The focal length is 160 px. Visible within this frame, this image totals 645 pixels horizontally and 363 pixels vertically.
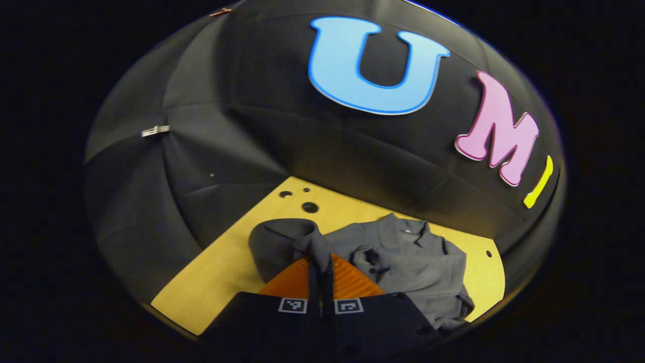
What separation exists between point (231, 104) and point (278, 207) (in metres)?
0.432

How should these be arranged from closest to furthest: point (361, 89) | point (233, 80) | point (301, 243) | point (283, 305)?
point (283, 305)
point (301, 243)
point (361, 89)
point (233, 80)

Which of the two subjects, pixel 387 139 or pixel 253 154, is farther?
pixel 253 154

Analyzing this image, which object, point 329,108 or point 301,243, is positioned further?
point 329,108

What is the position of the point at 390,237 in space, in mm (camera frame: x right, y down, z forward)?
(197, 172, 418)

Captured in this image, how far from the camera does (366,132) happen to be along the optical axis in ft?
1.236

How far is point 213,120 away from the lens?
0.426 m

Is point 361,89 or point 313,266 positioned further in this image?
point 361,89

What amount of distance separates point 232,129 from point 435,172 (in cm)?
66.6

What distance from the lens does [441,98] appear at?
240 millimetres

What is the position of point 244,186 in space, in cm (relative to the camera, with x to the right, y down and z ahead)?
(-31.6, 0.3, 59.6)

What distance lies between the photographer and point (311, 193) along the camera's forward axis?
1.858ft

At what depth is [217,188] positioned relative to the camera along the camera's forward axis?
0.543m

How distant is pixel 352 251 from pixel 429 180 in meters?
0.313

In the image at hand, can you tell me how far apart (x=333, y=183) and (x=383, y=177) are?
0.580 ft

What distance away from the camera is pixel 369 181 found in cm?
49.1

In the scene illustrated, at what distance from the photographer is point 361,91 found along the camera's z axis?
30.2 cm

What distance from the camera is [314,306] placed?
0.205 ft

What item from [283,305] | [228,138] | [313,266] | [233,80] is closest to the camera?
[283,305]

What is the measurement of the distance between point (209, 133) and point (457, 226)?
1.027 meters

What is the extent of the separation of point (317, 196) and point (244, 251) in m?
0.321

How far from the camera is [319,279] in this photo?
0.320 feet

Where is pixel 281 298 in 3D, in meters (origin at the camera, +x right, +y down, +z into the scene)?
(-0.022, 0.070, 0.066)
